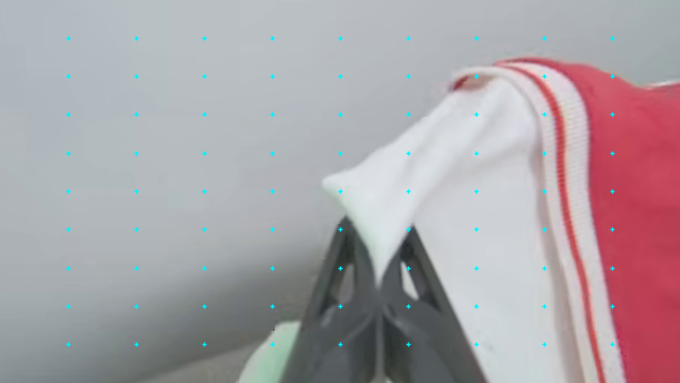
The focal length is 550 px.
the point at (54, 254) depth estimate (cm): 33
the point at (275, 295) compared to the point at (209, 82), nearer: point at (209, 82)
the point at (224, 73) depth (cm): 30
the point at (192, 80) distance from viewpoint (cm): 29
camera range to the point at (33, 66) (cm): 26
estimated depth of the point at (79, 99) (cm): 28
